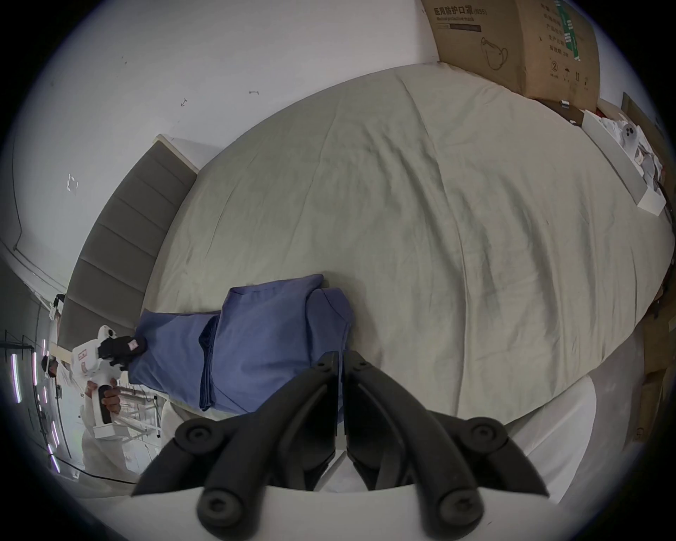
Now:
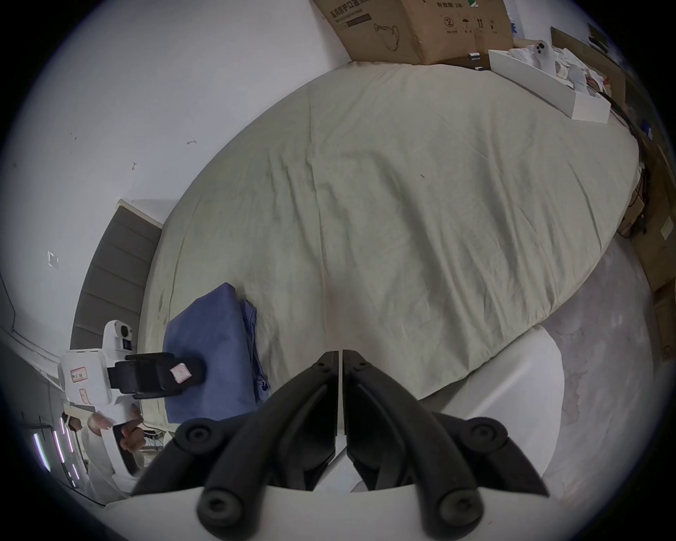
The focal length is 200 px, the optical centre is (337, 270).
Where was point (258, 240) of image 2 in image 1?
[365, 221]
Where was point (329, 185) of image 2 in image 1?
[460, 192]
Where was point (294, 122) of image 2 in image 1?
[392, 104]
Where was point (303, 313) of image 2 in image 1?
[432, 325]
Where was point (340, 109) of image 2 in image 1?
[451, 111]
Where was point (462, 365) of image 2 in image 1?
[550, 393]
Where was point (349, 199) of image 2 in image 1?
[484, 216]
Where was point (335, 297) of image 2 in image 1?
[472, 317]
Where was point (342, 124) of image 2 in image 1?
[459, 128]
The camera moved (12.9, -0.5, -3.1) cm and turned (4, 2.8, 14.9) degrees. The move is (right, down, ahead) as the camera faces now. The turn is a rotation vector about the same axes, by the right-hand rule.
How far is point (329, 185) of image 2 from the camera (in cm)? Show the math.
Same point in image 1: (460, 192)
Lens distortion: too large to triangulate
Depth ≈ 25.9 cm
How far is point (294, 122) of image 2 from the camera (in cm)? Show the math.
Same point in image 1: (392, 104)
Lens distortion: too large to triangulate
Depth ≈ 44.7 cm
